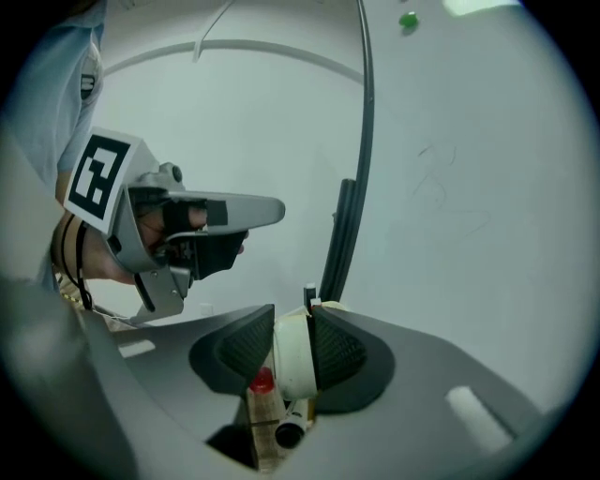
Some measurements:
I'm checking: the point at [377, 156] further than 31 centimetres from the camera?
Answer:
No.
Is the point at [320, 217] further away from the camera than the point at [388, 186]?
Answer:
Yes.
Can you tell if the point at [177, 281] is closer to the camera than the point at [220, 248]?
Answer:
Yes.
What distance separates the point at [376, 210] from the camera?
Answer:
14.3 centimetres.
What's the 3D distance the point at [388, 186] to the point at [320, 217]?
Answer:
70.8 centimetres.
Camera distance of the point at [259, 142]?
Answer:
64.1 centimetres.
